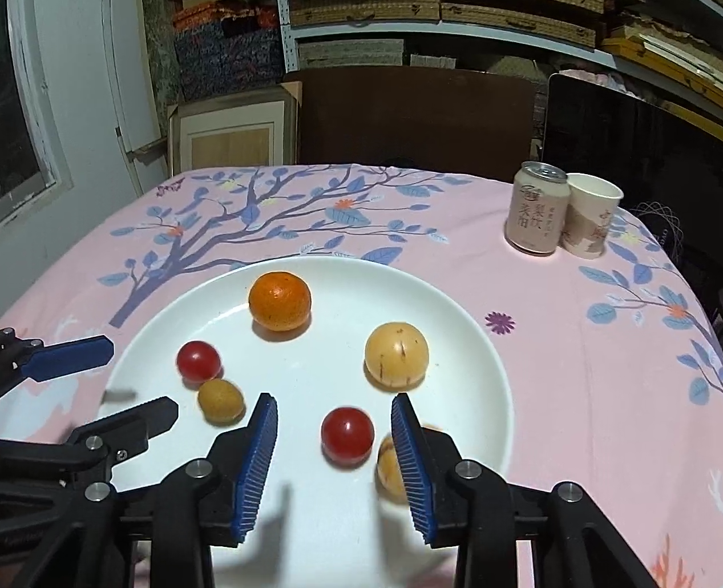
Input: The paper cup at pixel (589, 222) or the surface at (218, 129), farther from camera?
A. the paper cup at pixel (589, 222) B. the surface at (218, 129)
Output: B
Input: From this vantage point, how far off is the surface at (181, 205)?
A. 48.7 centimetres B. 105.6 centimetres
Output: A
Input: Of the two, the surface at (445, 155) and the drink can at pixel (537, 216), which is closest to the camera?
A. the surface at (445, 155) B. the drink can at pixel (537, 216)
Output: B
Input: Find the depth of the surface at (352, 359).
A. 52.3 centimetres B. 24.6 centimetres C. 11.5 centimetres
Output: B
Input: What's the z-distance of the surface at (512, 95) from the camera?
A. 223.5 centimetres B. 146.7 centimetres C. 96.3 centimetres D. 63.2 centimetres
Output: C
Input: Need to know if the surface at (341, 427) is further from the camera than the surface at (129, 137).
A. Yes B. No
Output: B
